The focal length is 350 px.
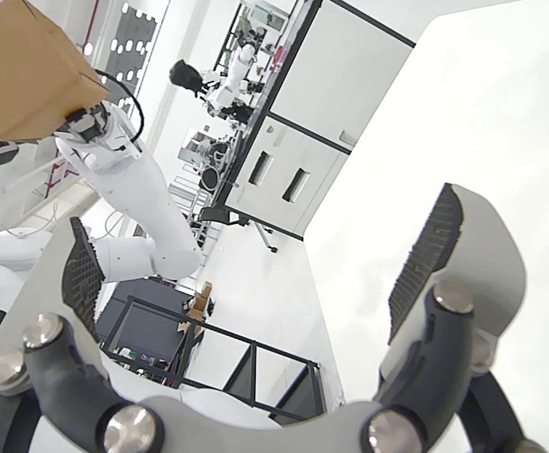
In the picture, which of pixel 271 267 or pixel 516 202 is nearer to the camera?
pixel 516 202

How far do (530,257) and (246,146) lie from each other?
877 mm

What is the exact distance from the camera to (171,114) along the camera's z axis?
5753mm

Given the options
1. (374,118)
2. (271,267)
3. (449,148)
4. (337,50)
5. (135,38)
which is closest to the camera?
(449,148)

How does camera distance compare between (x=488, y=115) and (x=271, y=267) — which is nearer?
(x=488, y=115)

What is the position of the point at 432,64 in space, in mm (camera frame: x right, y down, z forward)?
(300, -310, 638)

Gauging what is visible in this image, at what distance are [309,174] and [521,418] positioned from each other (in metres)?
0.923

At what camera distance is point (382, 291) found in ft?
1.751

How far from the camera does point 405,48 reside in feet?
3.257

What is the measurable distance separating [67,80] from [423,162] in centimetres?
50.0

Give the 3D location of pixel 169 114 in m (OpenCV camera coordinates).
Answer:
(-1.822, -1.898, 5.776)

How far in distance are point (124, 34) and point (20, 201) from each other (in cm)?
318.3

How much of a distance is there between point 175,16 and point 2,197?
3879 millimetres

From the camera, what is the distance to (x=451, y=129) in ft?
1.701

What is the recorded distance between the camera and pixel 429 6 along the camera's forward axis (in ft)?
7.528

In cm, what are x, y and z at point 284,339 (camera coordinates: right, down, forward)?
(5.8, 80.2, 257.5)

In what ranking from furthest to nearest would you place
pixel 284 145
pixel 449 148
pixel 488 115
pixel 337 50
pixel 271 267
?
1. pixel 271 267
2. pixel 284 145
3. pixel 337 50
4. pixel 449 148
5. pixel 488 115

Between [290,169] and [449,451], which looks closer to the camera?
[449,451]

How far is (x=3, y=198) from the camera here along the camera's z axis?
4.865 m

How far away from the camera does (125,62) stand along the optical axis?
5660 mm

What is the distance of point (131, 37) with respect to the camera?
5538 mm

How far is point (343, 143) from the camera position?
109.3 cm

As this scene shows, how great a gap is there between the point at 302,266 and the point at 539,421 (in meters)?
2.539
